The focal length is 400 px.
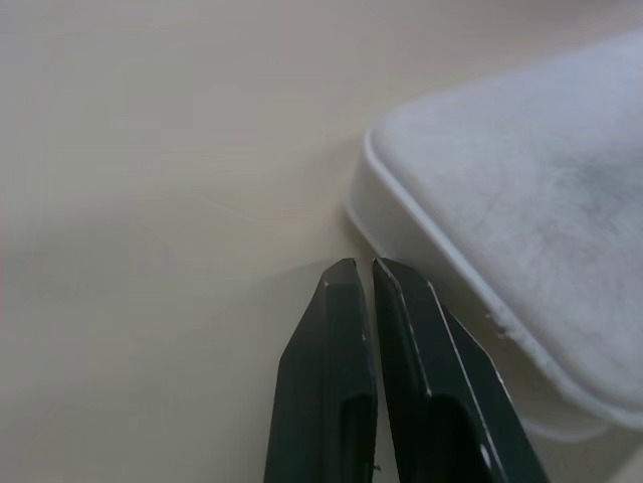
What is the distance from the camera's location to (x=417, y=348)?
0.206 feet

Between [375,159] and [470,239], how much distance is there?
2.9 cm

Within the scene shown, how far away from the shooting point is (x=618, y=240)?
3.21 inches

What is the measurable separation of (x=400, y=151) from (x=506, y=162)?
0.025 m

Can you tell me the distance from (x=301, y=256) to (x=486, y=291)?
51 millimetres

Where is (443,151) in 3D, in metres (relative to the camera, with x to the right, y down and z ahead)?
(0.028, -0.021, 0.091)

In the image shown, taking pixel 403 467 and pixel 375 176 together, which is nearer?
pixel 403 467

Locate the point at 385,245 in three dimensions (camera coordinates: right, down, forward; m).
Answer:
(0.015, 0.000, 0.094)

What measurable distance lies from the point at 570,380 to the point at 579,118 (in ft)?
0.243

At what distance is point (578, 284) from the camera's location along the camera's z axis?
73 mm

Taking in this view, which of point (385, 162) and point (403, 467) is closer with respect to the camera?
point (403, 467)

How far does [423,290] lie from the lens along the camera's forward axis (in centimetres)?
7.1

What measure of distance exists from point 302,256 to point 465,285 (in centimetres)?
4.7

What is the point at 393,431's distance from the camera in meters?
0.069

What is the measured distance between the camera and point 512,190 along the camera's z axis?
0.085 m

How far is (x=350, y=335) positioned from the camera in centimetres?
6.4

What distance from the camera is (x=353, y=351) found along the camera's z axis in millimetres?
62

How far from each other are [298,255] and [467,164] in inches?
1.91

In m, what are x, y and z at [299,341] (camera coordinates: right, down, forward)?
(-0.004, 0.016, 0.066)

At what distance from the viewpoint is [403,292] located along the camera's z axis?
7.0 centimetres

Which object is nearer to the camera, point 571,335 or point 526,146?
point 571,335
